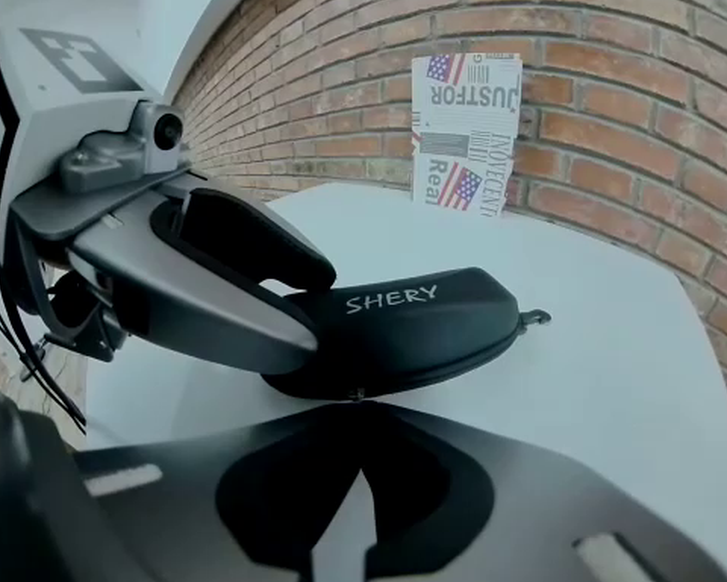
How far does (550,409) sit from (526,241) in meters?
0.247

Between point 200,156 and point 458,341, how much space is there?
1.998 meters

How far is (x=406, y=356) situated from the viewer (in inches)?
4.69

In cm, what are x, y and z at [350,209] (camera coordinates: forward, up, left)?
(41.6, 15.2, 2.4)

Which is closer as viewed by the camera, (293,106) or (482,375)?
(482,375)

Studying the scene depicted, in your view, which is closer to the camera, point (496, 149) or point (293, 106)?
point (496, 149)

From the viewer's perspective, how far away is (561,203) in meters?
0.300

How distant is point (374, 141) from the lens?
1.569 ft

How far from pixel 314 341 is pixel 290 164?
81.2 centimetres

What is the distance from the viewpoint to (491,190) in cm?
32.3

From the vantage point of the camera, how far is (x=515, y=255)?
255 mm

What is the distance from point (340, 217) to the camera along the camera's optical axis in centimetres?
38.6

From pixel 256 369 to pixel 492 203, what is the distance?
39.5 centimetres

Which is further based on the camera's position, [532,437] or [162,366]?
[162,366]

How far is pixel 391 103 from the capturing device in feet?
1.318

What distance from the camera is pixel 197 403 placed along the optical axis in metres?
0.134

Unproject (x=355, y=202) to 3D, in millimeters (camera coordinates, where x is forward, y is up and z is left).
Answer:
(449, 180, 17)
